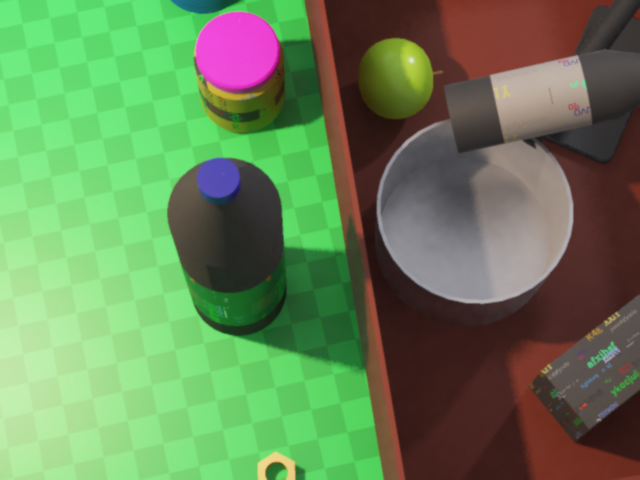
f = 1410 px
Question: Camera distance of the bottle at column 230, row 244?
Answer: 105 centimeters.

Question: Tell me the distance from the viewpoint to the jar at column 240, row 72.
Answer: 125 centimeters.

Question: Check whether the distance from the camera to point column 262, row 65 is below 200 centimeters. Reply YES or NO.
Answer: YES.

